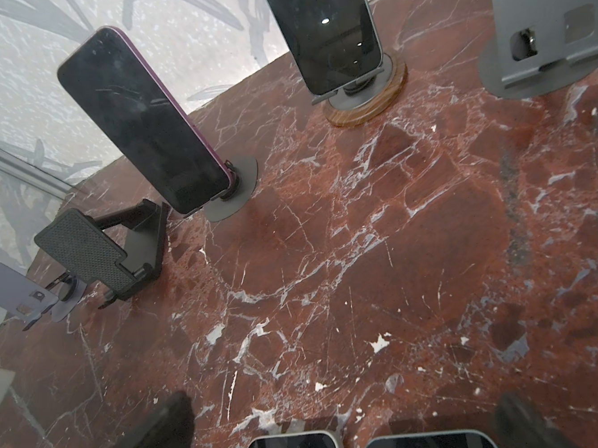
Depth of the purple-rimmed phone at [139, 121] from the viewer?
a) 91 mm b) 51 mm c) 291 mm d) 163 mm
c)
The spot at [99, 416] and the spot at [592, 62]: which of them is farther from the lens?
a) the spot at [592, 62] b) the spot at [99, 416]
b)
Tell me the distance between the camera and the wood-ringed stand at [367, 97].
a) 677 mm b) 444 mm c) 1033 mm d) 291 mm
d)
